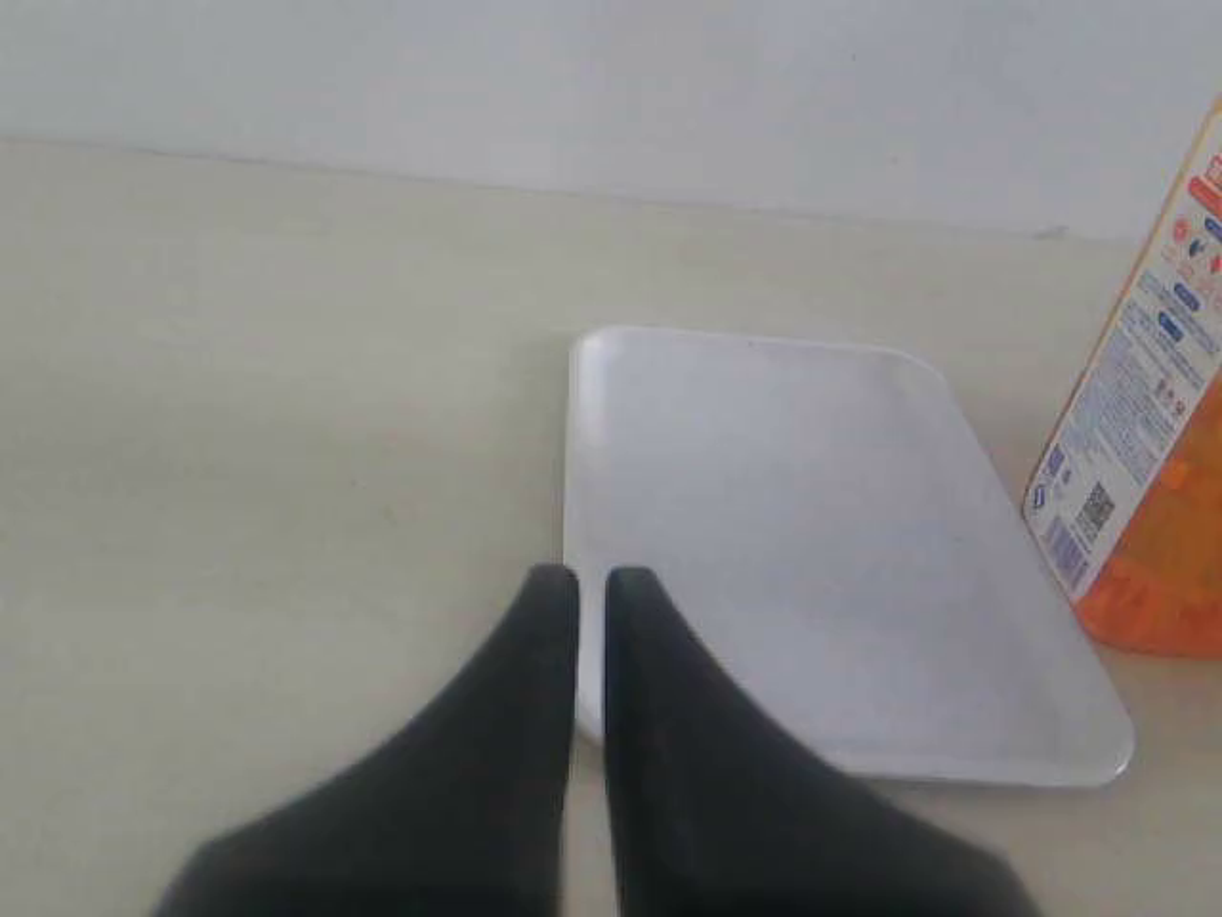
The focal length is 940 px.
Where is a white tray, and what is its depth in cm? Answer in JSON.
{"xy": [808, 491], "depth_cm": 42.4}
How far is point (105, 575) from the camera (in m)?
0.347
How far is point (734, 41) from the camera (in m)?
0.607
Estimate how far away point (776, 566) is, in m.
0.384
